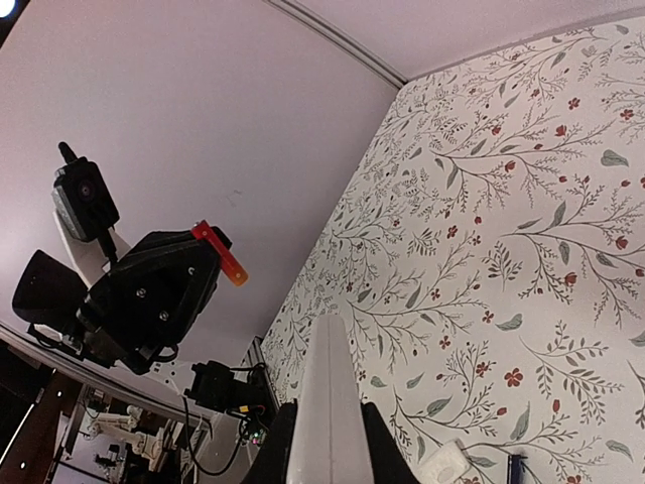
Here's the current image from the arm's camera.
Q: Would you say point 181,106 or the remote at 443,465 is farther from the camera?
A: Point 181,106.
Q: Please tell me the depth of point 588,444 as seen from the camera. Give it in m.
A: 0.16 meters.
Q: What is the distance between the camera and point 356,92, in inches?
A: 31 inches.
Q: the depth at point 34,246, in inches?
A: 24 inches.
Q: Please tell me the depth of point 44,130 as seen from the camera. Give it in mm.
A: 566 millimeters.
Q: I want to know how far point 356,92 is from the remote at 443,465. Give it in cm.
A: 77 centimeters.
